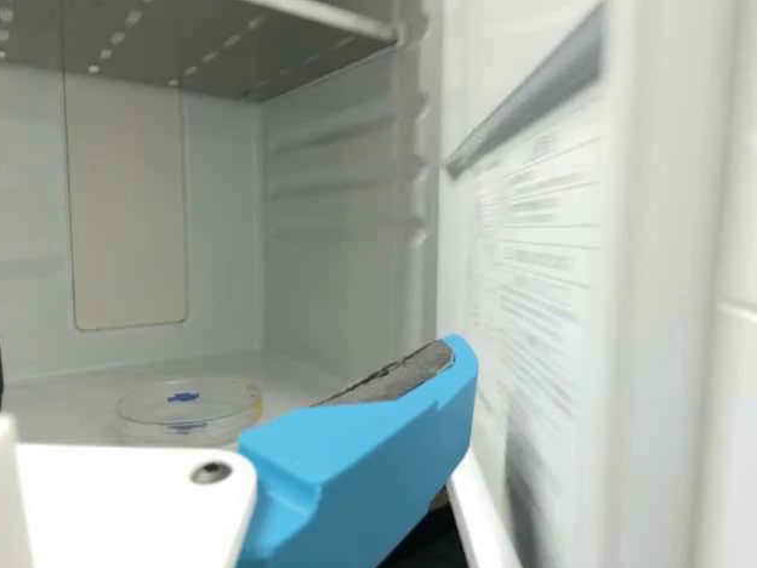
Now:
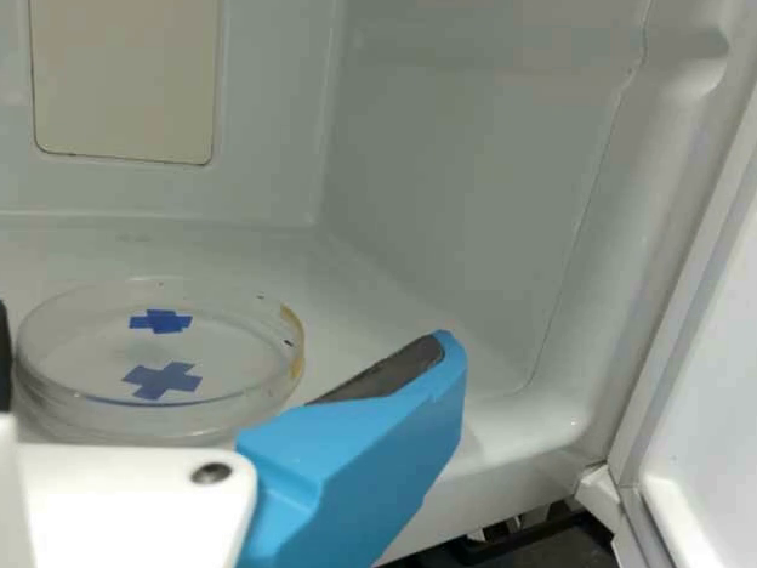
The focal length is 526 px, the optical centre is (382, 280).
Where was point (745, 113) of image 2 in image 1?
[437, 248]
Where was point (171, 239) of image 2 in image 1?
[168, 371]
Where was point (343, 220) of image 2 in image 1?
[282, 338]
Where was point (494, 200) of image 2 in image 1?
[359, 306]
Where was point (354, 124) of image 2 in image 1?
[280, 277]
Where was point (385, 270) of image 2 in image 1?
[312, 363]
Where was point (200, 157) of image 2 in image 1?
[180, 316]
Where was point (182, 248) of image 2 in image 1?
[177, 375]
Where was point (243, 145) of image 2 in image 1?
[208, 302]
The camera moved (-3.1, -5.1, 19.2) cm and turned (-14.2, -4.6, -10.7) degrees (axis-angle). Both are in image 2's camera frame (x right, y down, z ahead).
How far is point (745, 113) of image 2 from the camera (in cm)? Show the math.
In image 1: (437, 248)
Lens distortion: small
With the camera's turn undone = (437, 248) rotated by (14.2, 4.6, 10.7) degrees = (502, 128)
Parallax in x = 502 − 745 = -243 px
Pixels from centre = 502 − 382 = 120 px
Depth = (focal length × move right − pixels from centre × move ahead) / parallax = (526 × (-3.1) − 120 × 19.2) / (-243) = (-1630.6 − 2304) / (-243) = -3934.6 / (-243) = 16.2 cm
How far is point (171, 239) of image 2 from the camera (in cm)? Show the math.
In image 1: (168, 371)
Lens distortion: small
With the camera's turn undone = (168, 371) rotated by (14.2, 4.6, 10.7) degrees = (216, 204)
Parallax in x = 216 − 171 = 45 px
Pixels from centre = 216 − 382 = -166 px
Depth = (focal length × move right − pixels from centre × move ahead) / parallax = (526 × (-3.1) − (-166) × 19.2) / 45 = (-1630.6 − (-3187.2)) / 45 = 1556.6 / 45 = 34.6 cm
